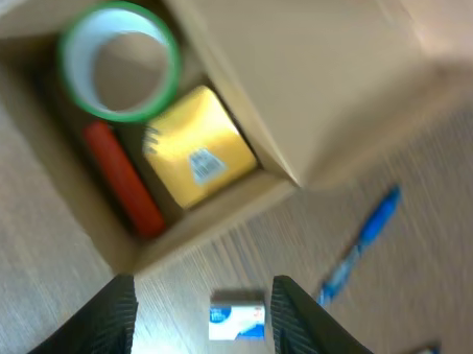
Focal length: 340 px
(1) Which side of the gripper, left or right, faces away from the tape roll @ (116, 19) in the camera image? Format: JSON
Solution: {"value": "right"}
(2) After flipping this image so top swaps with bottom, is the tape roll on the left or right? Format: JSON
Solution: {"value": "left"}
